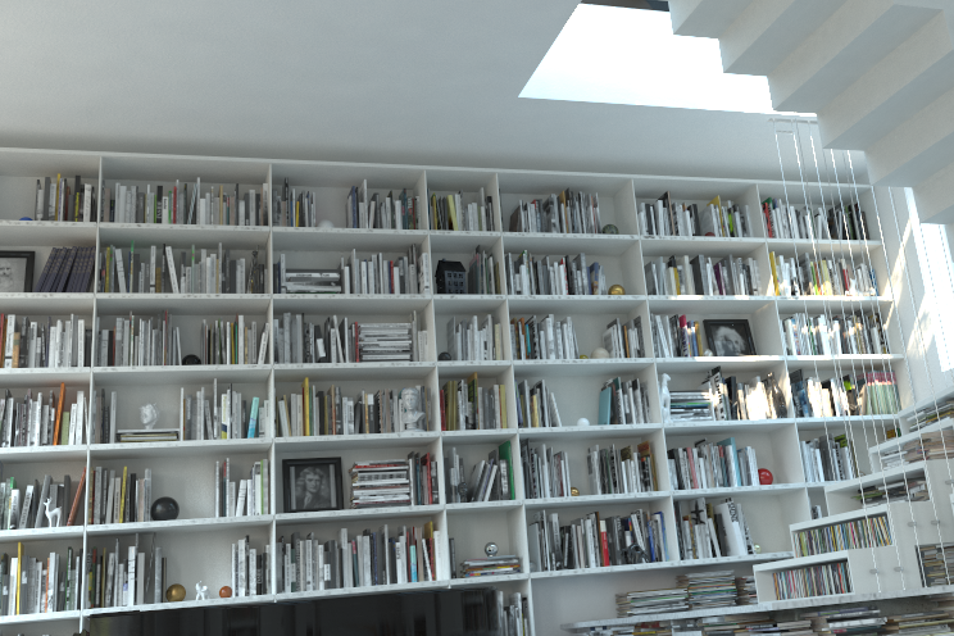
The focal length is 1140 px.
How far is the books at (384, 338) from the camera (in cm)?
614.2
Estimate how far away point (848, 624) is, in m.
4.188
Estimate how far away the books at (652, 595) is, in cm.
614.5
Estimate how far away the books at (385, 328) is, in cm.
615.6
